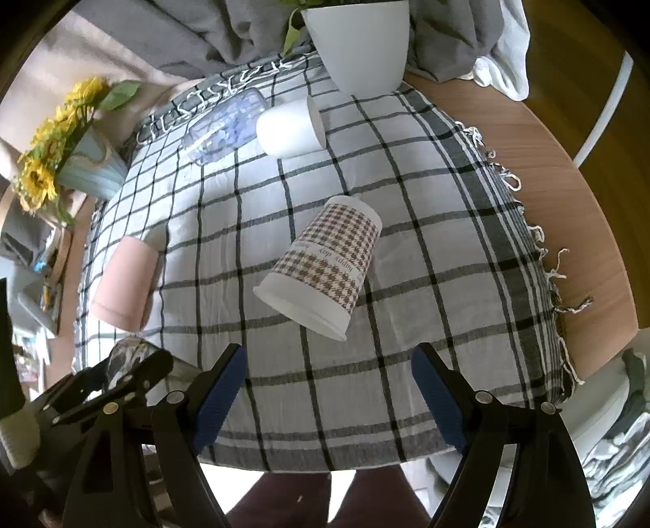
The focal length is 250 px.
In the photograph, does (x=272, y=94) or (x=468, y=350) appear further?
(x=272, y=94)

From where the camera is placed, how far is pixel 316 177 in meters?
0.26

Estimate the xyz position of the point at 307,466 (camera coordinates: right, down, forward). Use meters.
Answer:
(-0.018, 0.160, 0.170)

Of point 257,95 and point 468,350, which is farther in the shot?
point 257,95

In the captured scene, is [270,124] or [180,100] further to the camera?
[180,100]

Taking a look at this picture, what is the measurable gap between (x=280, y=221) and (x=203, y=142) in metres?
0.17

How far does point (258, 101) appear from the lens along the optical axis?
10.06 inches

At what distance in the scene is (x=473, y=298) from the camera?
0.18m

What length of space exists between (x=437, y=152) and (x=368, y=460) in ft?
1.02

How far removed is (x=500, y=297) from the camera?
0.18m

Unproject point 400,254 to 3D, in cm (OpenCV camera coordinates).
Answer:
(6.2, -2.1, 21.0)

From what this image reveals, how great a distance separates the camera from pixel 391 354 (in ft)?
0.61

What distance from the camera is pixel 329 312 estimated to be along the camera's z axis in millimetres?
148

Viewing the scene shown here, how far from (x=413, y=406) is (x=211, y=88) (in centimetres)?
59.7

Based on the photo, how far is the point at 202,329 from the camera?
0.23m

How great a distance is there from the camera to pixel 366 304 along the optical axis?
0.20 metres

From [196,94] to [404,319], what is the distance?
0.55 metres

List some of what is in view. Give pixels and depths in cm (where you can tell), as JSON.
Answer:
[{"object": "round wooden bench", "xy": [568, 210]}, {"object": "houndstooth cup", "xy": [326, 264], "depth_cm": 15.5}]
